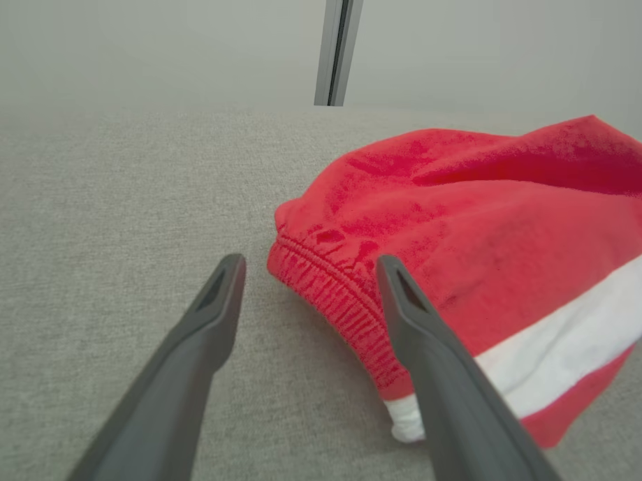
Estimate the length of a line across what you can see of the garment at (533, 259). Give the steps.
Real size ≈ 16.5 cm
Edges: (426, 130), (621, 366)
Size in the image = sqrt((621 - 426)^2 + (366 - 130)^2) = 306 px
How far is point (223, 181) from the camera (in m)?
0.233
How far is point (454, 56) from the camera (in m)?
0.681
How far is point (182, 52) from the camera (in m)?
0.567
